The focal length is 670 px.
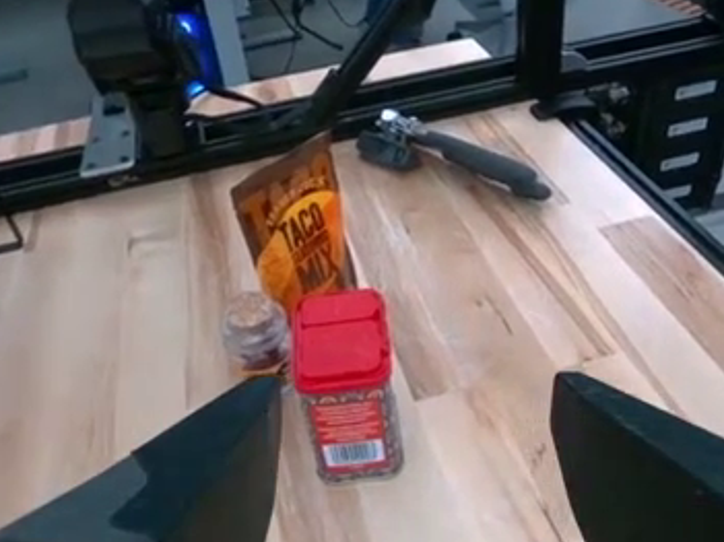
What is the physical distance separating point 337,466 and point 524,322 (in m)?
0.163

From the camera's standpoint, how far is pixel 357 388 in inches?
12.14

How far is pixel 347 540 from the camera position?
12.98 inches

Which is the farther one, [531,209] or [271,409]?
[531,209]

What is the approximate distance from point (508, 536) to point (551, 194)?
289mm

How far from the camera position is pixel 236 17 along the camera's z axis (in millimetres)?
2146

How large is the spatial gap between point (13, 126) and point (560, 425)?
3069mm

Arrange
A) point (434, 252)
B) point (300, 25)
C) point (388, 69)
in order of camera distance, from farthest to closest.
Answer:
point (300, 25) → point (388, 69) → point (434, 252)

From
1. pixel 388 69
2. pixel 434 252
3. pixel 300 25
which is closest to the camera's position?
pixel 434 252

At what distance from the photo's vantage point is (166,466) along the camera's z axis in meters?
0.072

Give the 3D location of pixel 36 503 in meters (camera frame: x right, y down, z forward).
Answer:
(-0.182, 0.131, 0.368)

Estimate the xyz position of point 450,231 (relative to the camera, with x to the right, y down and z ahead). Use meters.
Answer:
(0.069, -0.030, 0.520)

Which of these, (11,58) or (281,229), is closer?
(281,229)

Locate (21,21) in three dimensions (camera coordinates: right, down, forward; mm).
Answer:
(-1940, -1422, 3836)

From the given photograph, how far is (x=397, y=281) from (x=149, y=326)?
0.179 meters

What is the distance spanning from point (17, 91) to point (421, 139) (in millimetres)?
3035

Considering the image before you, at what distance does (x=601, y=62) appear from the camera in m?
0.673

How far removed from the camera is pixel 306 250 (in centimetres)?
39.6

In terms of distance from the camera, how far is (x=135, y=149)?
0.638 meters

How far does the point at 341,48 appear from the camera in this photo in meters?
2.793

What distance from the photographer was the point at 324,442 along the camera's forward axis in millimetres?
332

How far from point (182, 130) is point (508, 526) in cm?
45.5
